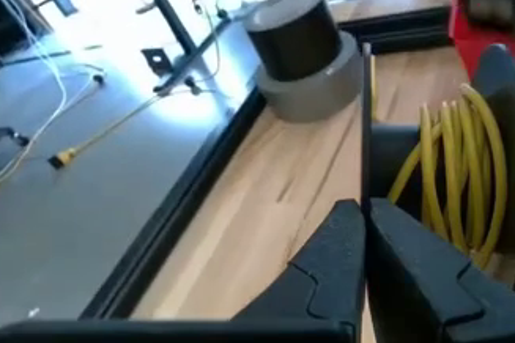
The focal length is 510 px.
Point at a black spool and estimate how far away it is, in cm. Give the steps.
Position in the image: (288, 25)
Edge pixels: (257, 51), (331, 17)
Size in the image = √((331 - 257)² + (51 - 17)²) = 81 px
True size ≈ 9.8 cm
Depth = focal length × true size / size in the image = 510 × 9.8 / 81 = 61.7 cm
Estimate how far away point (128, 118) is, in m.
2.919
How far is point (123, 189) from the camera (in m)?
2.316
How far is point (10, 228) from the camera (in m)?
2.416
